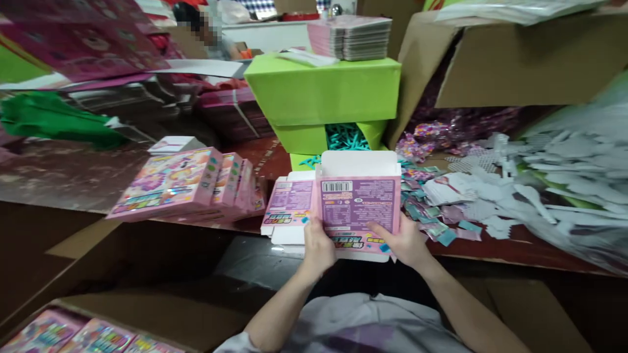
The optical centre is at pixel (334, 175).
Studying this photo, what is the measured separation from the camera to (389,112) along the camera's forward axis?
0.497 meters

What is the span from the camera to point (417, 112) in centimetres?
54.6

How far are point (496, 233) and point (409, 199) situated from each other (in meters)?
0.248

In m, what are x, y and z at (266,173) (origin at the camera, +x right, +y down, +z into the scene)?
(-0.275, -0.010, 0.629)

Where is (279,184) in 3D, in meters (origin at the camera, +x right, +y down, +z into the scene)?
(-0.174, 0.036, 0.486)

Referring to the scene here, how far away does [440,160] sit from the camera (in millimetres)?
590

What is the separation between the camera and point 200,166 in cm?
30.9

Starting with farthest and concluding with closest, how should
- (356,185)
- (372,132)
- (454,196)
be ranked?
(372,132), (454,196), (356,185)

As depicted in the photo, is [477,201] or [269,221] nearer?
[269,221]

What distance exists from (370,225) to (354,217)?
3.0 centimetres

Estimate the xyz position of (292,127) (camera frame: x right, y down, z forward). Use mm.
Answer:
(-145, -218, 534)

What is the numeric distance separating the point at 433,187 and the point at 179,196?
614mm

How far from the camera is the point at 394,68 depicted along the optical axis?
42.8cm

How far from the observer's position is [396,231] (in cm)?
25.1

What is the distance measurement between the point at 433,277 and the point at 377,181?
195mm

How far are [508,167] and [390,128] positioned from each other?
44.1 centimetres

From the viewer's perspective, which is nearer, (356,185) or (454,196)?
(356,185)

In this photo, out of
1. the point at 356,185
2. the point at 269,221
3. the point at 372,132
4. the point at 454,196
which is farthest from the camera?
the point at 372,132

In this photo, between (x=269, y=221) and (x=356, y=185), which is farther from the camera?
(x=269, y=221)

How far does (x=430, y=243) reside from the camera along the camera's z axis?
1.397 ft

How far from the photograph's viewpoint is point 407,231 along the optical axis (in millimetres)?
240

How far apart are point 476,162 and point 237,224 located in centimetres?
110.5

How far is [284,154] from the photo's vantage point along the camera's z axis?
69.7 centimetres
